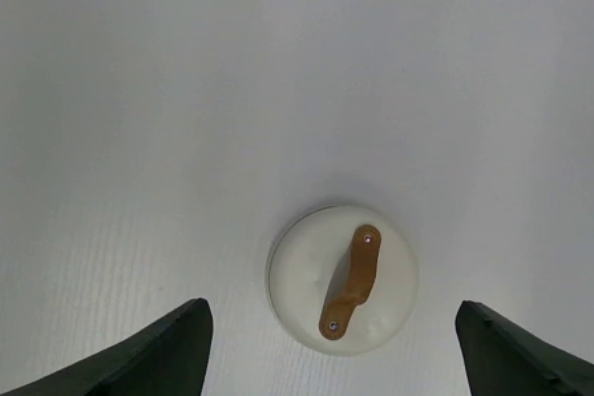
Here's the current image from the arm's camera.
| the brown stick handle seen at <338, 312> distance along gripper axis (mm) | 111 |
